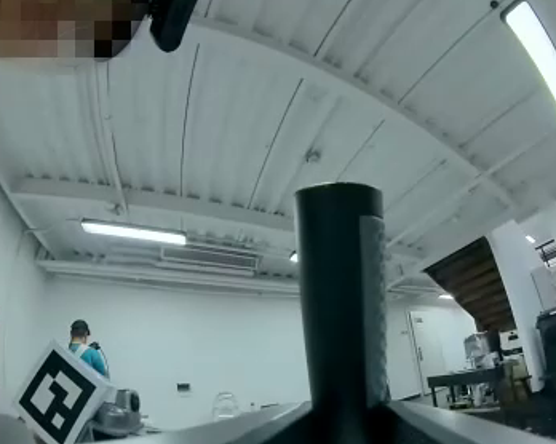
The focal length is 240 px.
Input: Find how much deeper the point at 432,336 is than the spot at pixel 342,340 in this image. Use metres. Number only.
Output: 4.54
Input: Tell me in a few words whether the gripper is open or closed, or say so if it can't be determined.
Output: Can't tell from this view
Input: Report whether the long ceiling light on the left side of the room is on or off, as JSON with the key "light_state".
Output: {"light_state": "on"}
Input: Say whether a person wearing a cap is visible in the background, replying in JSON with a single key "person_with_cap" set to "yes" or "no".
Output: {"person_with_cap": "yes"}
